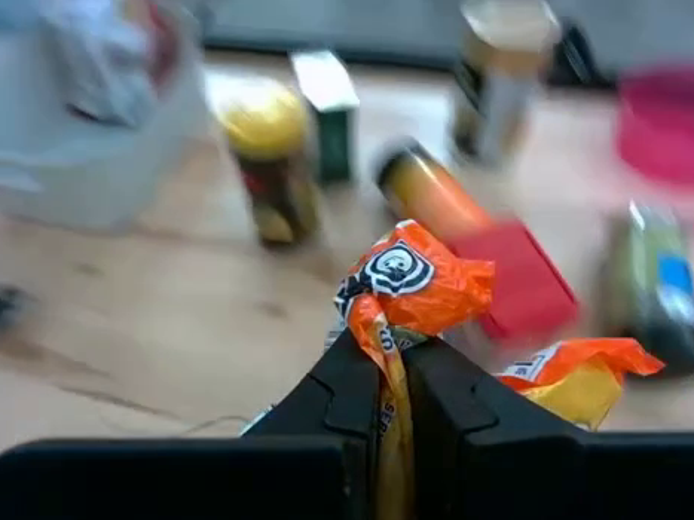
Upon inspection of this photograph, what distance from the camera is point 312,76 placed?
0.339m

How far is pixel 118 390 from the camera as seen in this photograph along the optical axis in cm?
29.7

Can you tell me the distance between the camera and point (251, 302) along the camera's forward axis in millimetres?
328

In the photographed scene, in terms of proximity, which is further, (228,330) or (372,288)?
(228,330)

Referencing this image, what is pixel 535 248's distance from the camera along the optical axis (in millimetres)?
243

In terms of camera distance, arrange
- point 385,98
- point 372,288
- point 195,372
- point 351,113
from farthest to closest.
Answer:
point 385,98 > point 351,113 > point 195,372 > point 372,288

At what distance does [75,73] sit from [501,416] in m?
0.462

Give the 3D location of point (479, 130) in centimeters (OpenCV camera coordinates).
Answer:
(10.0, -9.9, 36.4)

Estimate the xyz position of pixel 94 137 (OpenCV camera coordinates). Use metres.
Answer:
(-0.228, -0.111, 0.432)

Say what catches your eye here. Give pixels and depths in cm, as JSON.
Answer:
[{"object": "orange bag", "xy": [396, 314], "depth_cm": 9.3}]

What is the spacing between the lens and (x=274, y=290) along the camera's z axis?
33.3cm

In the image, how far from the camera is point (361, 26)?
1.687ft

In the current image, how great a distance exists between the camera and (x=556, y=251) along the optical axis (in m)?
0.338

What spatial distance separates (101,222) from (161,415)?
0.165m

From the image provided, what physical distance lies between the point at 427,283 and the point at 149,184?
0.337m

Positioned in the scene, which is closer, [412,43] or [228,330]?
[228,330]

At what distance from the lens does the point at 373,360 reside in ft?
0.263

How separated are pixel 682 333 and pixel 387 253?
22.9 centimetres
